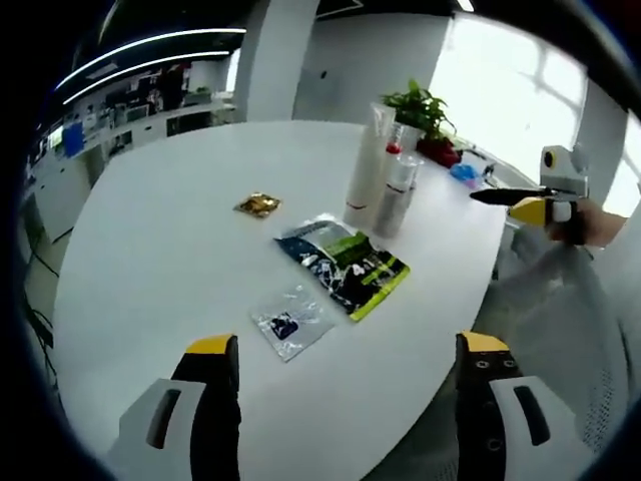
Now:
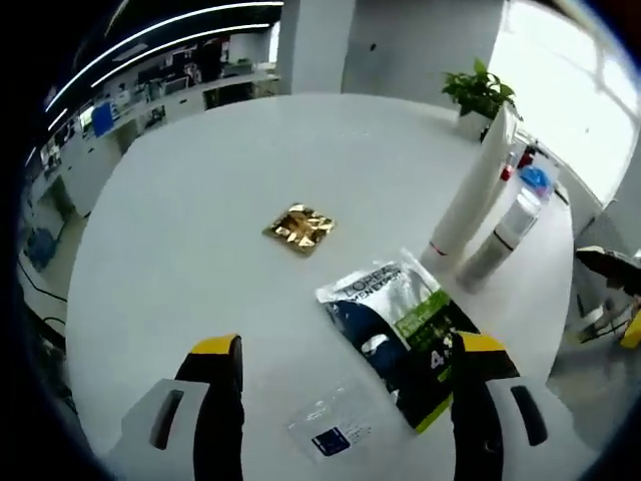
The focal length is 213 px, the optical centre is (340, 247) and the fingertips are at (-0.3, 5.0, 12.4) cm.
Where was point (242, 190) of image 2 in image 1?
[215, 187]
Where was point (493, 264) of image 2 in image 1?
[393, 205]
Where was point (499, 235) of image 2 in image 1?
[389, 185]
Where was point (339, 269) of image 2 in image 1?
[285, 223]
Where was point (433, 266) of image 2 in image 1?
[352, 221]
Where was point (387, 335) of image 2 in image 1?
[319, 255]
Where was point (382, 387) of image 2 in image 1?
[321, 287]
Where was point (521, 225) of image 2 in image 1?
[404, 175]
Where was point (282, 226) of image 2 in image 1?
[246, 204]
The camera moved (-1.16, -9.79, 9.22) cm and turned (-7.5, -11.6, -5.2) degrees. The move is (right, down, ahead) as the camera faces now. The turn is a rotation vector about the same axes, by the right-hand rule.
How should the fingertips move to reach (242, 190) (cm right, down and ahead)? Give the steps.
Same point in image 1: (215, 187)
Lens distortion: too large to triangulate
Depth ~ 27.0 cm
Right of the camera ~ -13.8 cm
Down from the camera ~ -7.9 cm
From the fingertips = (right, down, depth) - fingertips = (-13.8, -7.9, 27.0) - (-0.3, 5.0, 12.4) = (-13.5, -12.9, 14.6) cm
Between the fingers? no
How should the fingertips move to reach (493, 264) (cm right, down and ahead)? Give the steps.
Same point in image 1: (393, 205)
Lens distortion: large, but it has little effect on this depth
Corrected for the turn = (393, 205) rotated by (7.5, 11.6, 5.2) degrees = (450, 178)
Disparity in y = 178 - 264 = -86 px
Pixels from centre = 178 - 247 = -69 px
Depth = (focal length * move down - pixels from centre * move ahead) / disparity = (213 * (-9.79) - (-69) * 9.22) / (-86) = (-2085.27 - (-636.18)) / (-86) = -1449.09 / (-86) = 16.8 cm
Right of the camera ~ 14.9 cm
Down from the camera ~ 1.7 cm
From the fingertips = (right, down, depth) - fingertips = (14.9, 1.7, 16.8) - (-0.3, 5.0, 12.4) = (15.2, -3.3, 4.4) cm
Between the fingers? no
